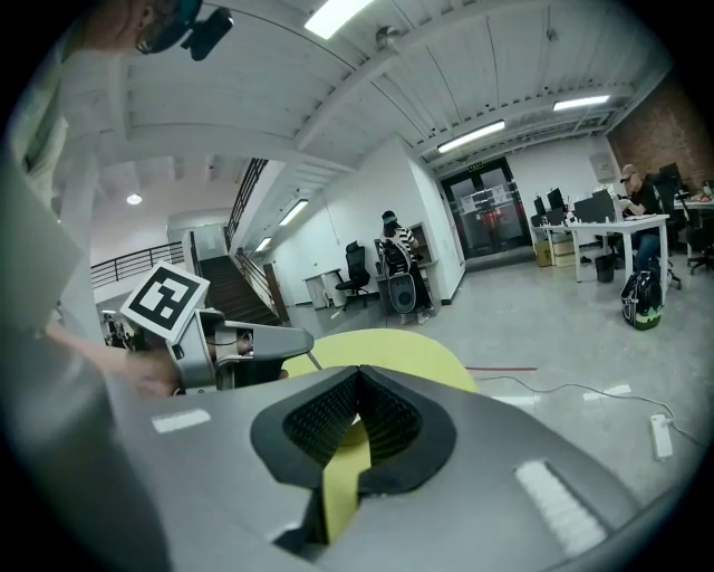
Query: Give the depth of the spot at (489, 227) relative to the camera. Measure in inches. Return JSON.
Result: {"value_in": 126.1}
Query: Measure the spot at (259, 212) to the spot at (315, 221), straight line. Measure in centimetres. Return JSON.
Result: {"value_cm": 121.5}
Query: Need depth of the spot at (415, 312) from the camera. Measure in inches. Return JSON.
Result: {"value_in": 82.5}
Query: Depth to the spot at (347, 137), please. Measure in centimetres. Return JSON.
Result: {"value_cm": 201.0}
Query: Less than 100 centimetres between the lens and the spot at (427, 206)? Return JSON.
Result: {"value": false}
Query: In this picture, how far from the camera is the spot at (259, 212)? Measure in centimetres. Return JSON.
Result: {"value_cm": 289.2}
